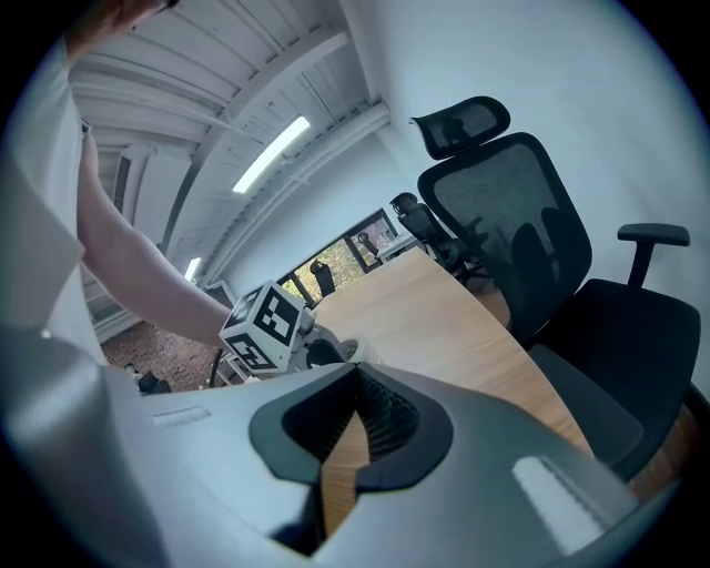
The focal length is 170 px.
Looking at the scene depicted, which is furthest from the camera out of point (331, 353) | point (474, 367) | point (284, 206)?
point (284, 206)

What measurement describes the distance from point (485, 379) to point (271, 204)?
10.173 ft

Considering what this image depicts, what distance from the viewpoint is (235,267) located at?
381.2cm

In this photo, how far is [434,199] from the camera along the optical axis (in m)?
0.348

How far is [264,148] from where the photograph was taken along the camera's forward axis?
4.304 ft

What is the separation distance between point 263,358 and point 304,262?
11.518 ft

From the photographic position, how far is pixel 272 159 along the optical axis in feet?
4.907

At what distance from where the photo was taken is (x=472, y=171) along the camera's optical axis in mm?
336

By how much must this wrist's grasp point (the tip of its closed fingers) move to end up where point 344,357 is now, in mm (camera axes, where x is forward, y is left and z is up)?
(164, 14, -70)

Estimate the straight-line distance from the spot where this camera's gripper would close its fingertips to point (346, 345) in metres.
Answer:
0.208

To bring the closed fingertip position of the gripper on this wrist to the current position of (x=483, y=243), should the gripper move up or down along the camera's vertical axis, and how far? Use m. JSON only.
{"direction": "up", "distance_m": 0.152}

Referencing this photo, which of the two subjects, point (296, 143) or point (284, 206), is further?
point (284, 206)

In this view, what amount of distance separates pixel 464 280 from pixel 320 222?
259.1 cm

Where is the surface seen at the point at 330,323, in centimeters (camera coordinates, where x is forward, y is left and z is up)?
(65.4, 10.6, -15.4)

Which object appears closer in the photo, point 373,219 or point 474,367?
point 474,367

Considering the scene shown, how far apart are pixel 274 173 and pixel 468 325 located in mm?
3474

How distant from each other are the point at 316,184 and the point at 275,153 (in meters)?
1.429

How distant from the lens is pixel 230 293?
3953 mm

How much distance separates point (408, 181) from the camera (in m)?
2.402

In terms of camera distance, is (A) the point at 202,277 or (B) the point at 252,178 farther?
(A) the point at 202,277

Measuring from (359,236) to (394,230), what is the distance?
0.792m

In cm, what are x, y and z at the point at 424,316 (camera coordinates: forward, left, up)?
(33.0, -13.9, -6.6)

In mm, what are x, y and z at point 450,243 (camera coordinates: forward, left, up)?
(1246, -764, 334)

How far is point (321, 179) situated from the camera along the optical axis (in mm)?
2746

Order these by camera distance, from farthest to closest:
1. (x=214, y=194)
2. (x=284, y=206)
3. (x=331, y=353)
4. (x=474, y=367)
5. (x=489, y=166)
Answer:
(x=284, y=206) → (x=214, y=194) → (x=489, y=166) → (x=331, y=353) → (x=474, y=367)

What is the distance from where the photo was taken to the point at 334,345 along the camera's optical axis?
0.873 ft

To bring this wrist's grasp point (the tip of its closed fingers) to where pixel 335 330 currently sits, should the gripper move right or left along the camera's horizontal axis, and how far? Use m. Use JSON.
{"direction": "left", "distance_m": 0.065}
